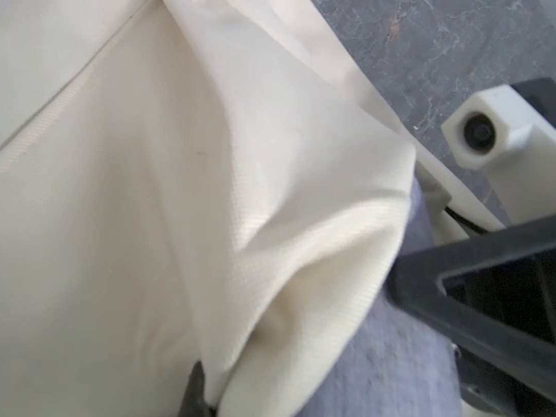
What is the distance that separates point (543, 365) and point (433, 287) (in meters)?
0.034

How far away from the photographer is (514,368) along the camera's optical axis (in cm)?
12.5

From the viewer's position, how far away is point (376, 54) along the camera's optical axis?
32.2 centimetres

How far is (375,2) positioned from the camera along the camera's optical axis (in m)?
0.332

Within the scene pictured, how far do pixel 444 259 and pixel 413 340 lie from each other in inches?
1.11

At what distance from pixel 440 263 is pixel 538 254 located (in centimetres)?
4.3

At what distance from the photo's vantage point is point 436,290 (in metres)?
0.123

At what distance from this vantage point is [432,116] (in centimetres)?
34.5

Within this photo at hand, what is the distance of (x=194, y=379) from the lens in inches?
3.37

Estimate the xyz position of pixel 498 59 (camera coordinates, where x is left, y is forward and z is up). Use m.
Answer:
(-0.235, 0.409, 0.155)

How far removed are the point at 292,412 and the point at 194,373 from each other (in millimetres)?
25

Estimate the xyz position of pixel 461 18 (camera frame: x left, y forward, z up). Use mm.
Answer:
(-191, 390, 192)

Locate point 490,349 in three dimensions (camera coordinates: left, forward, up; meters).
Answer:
(-0.063, 0.122, -0.040)

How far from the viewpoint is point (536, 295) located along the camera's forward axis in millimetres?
153

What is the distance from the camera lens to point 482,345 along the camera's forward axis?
12.2 cm

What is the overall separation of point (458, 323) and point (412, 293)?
0.015 metres

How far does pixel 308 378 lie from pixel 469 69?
15.53 inches

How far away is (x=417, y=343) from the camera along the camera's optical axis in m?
0.117
